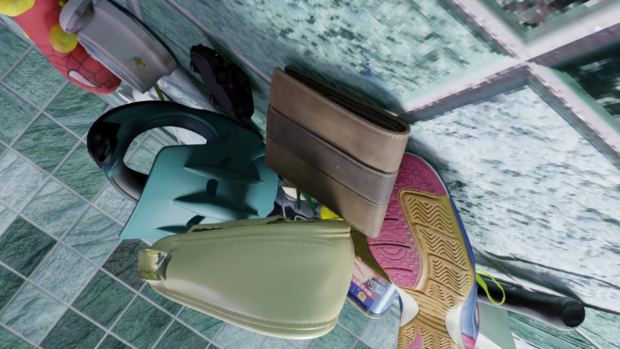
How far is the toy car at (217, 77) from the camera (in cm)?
43.6
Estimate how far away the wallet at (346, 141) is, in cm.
34.4
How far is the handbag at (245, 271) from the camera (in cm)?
43.5
